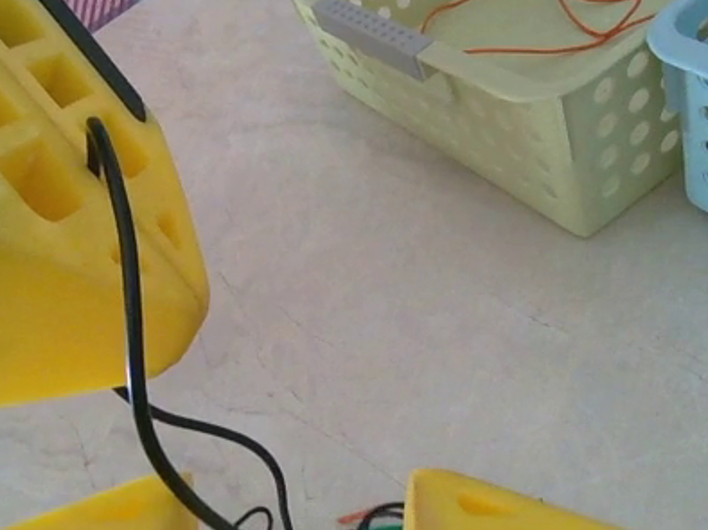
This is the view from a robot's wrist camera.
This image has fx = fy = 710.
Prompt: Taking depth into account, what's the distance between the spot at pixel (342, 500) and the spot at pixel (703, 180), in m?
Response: About 0.170 metres.

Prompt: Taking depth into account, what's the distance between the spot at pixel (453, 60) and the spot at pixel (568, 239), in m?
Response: About 0.089 metres.

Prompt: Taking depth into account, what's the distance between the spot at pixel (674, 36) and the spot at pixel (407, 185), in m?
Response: About 0.147 metres.

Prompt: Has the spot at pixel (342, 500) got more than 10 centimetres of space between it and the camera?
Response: Yes.

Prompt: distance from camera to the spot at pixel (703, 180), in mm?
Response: About 259 millimetres.

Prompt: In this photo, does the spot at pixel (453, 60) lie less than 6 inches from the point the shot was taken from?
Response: No.

